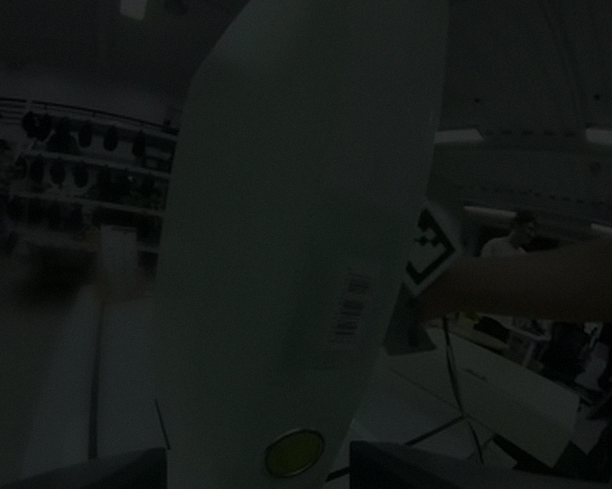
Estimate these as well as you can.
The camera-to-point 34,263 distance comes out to 1.62 m.
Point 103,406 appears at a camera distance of 0.18 m.
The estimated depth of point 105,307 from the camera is 0.40 m.
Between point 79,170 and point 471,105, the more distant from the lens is point 471,105.
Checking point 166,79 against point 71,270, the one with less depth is point 71,270.
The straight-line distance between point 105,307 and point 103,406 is 0.28 m.
